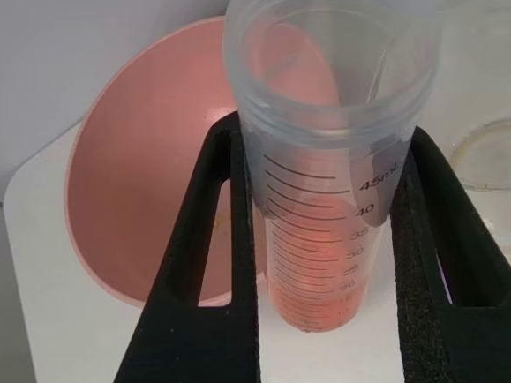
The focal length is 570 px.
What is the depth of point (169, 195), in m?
0.333
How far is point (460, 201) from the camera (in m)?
0.097
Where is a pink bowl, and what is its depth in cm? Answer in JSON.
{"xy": [165, 97], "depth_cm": 32.2}
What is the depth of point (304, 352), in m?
0.292
